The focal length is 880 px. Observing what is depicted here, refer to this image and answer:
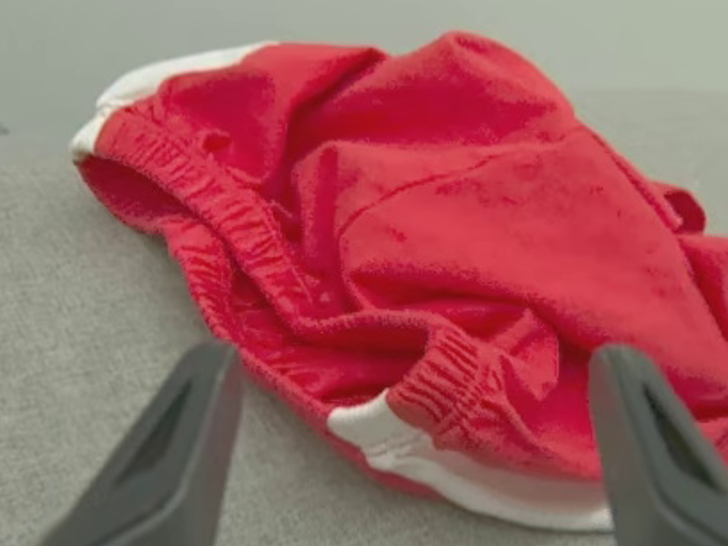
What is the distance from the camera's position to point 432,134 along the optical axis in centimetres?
28.6

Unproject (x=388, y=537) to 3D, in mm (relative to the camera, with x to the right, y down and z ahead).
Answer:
(6, 64, 207)

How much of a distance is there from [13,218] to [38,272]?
37 mm

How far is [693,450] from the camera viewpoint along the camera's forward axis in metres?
0.086

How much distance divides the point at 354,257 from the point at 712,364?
104 mm

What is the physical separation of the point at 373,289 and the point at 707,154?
12.02 inches

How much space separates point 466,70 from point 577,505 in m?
0.140

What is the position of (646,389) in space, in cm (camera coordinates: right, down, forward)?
(3.1, 1.3, 9.4)

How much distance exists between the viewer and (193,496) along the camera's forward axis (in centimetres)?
8.4

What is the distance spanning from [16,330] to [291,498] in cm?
9.6

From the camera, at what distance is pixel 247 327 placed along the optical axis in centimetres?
25.1

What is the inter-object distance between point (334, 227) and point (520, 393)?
87 mm

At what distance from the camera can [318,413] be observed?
0.673ft

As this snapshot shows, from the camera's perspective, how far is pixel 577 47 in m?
0.911

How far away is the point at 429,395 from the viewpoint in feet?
0.612

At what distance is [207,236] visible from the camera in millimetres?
263

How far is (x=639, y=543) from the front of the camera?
8.3 centimetres

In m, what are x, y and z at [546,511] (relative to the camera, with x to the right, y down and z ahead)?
(0.046, 0.060, 0.214)
